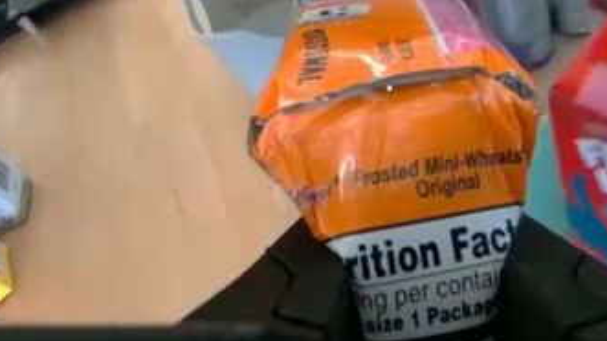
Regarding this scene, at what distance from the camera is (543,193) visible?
0.758 feet

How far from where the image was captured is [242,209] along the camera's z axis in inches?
14.03

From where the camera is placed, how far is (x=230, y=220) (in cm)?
35.6

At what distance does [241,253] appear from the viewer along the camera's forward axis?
0.338 m

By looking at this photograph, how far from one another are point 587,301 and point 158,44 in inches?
18.90

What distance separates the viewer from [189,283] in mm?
342

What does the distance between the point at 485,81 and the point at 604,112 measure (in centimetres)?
9.6

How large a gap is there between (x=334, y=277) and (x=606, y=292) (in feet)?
0.099

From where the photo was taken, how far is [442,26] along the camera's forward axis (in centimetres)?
8.6

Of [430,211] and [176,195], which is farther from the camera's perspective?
[176,195]

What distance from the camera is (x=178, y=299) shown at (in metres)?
0.338

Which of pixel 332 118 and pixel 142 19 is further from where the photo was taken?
pixel 142 19

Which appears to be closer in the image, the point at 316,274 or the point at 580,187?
the point at 316,274

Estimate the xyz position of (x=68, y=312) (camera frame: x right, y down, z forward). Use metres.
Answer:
(-0.134, 0.081, 0.366)

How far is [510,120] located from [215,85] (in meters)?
0.378

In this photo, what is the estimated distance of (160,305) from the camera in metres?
0.341

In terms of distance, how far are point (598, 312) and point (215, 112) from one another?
374mm

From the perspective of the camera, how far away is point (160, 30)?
515 mm

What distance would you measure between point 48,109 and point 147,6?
0.126 m

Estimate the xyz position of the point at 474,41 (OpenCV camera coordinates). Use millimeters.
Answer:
(24, -18, 82)

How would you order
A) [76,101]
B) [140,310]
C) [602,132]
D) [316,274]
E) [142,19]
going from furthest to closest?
[142,19] > [76,101] > [140,310] > [602,132] > [316,274]

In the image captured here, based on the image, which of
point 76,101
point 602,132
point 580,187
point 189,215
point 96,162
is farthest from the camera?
point 76,101

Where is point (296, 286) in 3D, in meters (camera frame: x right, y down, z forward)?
(-0.001, 0.013, 0.068)
